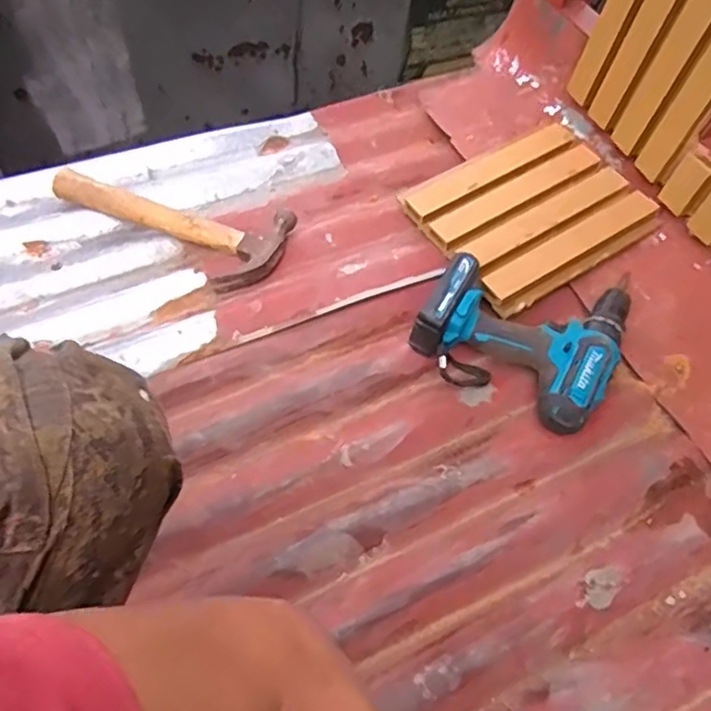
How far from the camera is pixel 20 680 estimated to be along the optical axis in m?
0.160

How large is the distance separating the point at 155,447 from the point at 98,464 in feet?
0.088

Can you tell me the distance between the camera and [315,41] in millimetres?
2089

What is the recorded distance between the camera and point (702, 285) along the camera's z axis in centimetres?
72.3

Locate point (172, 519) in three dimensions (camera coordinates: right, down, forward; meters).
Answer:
(-0.179, 0.161, 0.603)

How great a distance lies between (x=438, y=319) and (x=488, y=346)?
7.4cm

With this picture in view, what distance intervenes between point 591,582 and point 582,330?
0.261 m

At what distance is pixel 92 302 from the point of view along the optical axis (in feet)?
2.457

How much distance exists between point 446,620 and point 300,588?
141 millimetres

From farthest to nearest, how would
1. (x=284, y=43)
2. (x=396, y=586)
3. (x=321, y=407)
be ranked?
(x=284, y=43), (x=321, y=407), (x=396, y=586)

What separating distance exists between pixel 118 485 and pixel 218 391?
429mm

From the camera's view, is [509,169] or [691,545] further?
[509,169]

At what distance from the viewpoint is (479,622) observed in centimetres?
57.8

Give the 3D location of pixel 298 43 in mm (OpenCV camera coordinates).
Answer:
(-192, -1049, 2076)

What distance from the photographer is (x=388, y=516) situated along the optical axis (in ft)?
2.030

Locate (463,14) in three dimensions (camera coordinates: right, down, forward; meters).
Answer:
(0.393, -1.245, 2.250)

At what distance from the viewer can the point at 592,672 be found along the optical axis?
21.97 inches

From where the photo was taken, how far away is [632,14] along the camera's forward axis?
2.299 ft

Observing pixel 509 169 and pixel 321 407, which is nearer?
pixel 321 407

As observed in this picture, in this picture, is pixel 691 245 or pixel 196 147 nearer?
pixel 691 245

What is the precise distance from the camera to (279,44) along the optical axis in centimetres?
205.8

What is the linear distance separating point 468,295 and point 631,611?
0.348 metres

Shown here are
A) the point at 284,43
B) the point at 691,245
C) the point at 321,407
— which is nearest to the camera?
the point at 321,407
